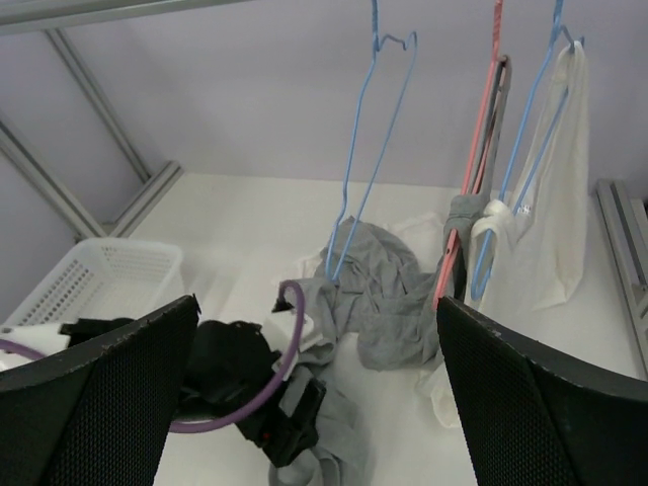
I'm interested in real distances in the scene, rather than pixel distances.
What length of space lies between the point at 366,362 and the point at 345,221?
0.318 m

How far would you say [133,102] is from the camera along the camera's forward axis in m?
0.955

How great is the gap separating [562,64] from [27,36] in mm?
981

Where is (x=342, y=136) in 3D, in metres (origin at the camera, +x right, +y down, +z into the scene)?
(0.040, -0.233, 0.839)

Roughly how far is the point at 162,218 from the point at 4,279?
0.341m

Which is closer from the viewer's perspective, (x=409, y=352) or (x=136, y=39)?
(x=409, y=352)

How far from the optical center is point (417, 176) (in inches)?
33.79

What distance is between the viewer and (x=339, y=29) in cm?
67.6

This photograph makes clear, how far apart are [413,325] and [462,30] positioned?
1.527 feet

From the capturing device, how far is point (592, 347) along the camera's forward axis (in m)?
0.563

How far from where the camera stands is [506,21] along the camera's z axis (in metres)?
0.592

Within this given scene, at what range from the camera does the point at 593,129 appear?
0.669 meters

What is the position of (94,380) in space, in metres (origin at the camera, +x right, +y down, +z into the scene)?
(-0.049, 0.029, 0.084)

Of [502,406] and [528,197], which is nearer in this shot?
[502,406]

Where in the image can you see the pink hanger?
(472, 153)

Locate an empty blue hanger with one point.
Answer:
(363, 153)

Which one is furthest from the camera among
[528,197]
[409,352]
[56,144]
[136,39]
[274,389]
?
[56,144]

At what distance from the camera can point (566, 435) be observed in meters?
0.072

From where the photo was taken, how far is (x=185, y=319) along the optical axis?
0.138 meters
